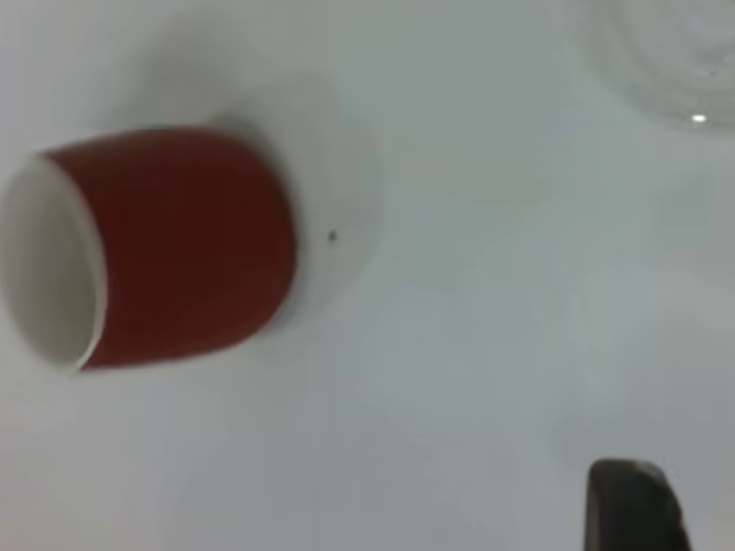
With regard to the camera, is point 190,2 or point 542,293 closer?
point 542,293

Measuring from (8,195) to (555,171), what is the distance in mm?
208

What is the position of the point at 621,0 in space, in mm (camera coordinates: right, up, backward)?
(73, 79, -326)

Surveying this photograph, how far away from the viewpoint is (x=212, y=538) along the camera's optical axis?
1.757ft

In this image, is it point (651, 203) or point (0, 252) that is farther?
point (0, 252)

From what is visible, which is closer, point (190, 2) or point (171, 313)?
point (171, 313)

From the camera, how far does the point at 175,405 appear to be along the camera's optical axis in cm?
54.0

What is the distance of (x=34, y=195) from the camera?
428mm

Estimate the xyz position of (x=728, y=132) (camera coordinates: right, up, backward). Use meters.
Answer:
(0.100, 0.040, -0.312)

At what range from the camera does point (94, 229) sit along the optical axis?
38.9 centimetres

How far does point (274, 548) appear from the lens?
0.503 metres

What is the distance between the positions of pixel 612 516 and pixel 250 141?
36.8 centimetres

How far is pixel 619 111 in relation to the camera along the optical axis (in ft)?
1.100

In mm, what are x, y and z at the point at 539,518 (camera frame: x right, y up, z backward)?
(58, -83, -391)

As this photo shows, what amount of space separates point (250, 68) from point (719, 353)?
0.220 metres

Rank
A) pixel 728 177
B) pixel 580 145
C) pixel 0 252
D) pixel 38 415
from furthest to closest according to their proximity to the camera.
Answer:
1. pixel 38 415
2. pixel 0 252
3. pixel 580 145
4. pixel 728 177

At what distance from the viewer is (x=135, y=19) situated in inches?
19.81

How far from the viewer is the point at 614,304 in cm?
35.2

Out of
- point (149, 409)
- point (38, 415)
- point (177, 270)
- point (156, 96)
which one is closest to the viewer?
point (177, 270)

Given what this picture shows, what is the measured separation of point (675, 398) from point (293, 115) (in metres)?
0.185

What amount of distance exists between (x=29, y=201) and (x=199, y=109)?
0.087 meters

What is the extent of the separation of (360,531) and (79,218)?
0.168 meters

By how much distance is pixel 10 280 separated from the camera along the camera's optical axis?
445 millimetres
